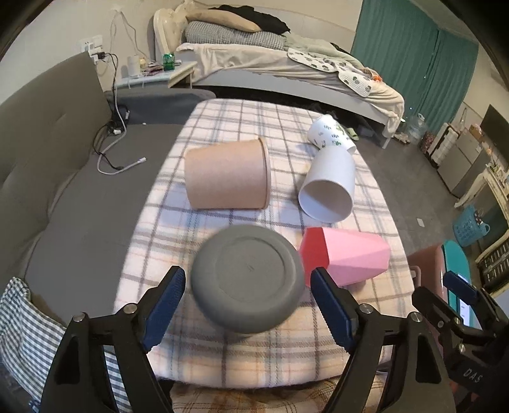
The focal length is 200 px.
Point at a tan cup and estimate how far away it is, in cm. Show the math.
Pixel: (228, 175)
Opposite edges: (184, 175), (270, 172)
Size in the image = √((270 - 184)² + (175 - 172)²) = 86 px
Real size ≈ 8.8 cm
Depth = focal length · real size / size in the image = 200 · 8.8 / 86 = 20.5 cm
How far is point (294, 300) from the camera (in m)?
0.10
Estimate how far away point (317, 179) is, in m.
0.21
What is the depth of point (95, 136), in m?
0.59
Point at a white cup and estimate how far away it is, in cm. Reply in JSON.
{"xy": [326, 194], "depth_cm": 25.1}
